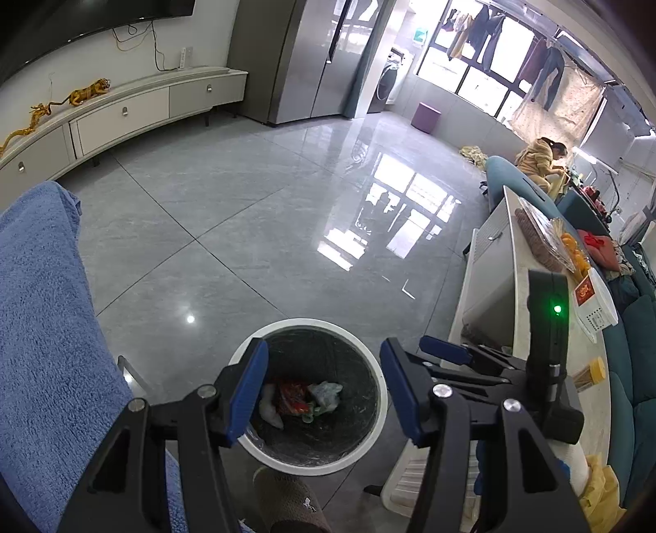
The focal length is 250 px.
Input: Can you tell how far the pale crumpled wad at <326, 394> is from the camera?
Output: 47.0 centimeters.
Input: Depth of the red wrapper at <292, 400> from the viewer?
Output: 47.6 centimeters.
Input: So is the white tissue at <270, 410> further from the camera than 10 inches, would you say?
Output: Yes.
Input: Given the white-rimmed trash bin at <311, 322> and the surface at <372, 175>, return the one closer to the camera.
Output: The white-rimmed trash bin at <311, 322>.
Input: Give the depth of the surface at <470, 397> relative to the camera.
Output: 12.1 centimeters.
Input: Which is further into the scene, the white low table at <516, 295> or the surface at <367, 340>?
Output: The surface at <367, 340>.
